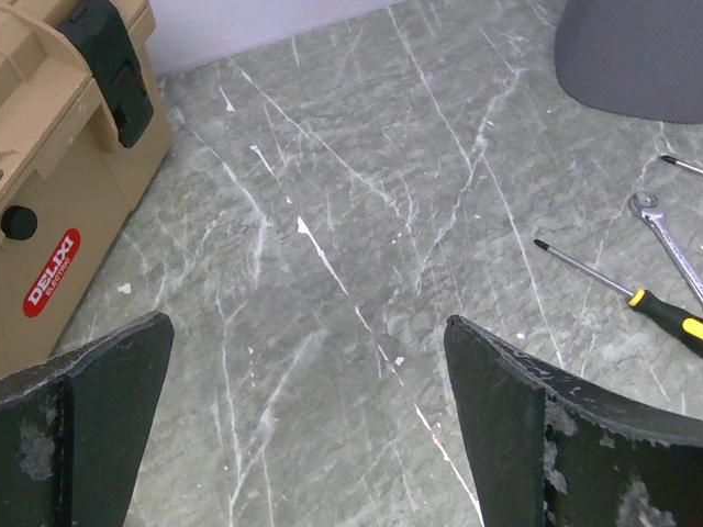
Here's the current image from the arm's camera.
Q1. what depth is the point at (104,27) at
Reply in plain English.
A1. Roughly 320 mm.

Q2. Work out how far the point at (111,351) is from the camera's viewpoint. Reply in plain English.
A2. Roughly 105 mm.

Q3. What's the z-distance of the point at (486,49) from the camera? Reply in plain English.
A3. 633 mm.

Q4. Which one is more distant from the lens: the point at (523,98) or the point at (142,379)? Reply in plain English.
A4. The farther one is the point at (523,98).

